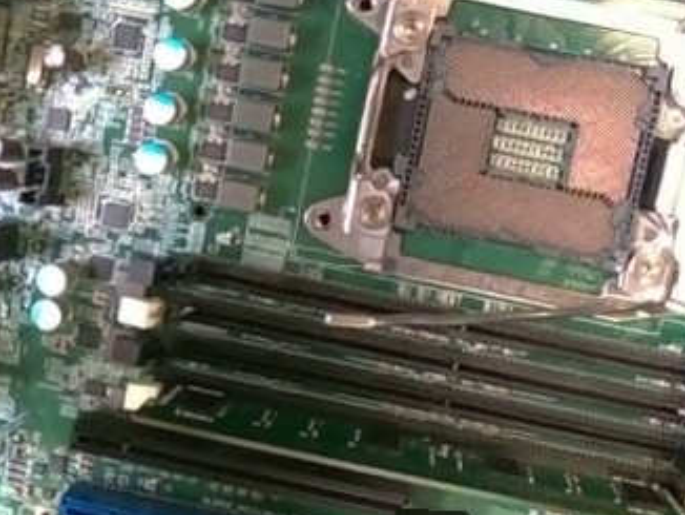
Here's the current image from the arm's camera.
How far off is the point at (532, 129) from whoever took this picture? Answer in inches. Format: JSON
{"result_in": 8.1}
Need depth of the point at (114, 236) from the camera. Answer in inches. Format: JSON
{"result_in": 8.7}
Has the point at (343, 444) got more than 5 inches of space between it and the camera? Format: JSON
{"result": true}
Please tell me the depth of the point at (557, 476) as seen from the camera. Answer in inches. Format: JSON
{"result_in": 8.1}
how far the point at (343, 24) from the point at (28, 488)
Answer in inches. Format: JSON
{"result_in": 6.0}
